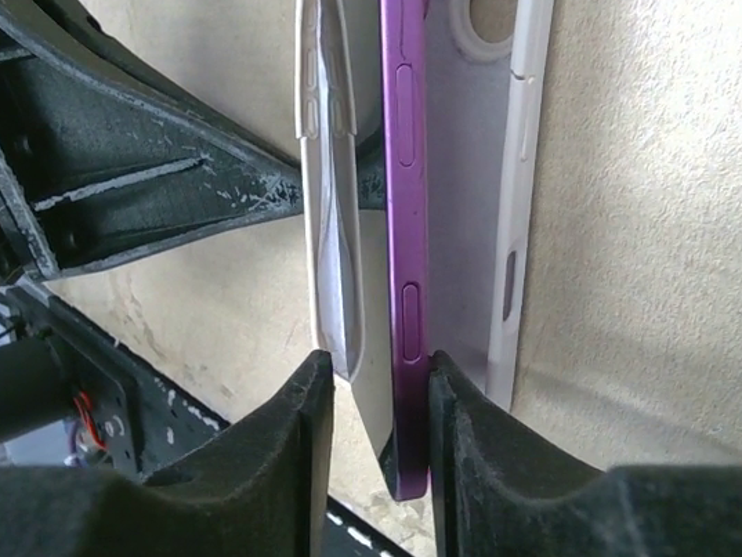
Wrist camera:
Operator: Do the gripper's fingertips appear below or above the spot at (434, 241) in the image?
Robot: The gripper's fingertips appear below the spot at (434, 241) in the image.
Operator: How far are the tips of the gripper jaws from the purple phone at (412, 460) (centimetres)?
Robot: It measures 2.6 centimetres.
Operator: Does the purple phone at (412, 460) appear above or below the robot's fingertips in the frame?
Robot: In the frame, the purple phone at (412, 460) is below the robot's fingertips.
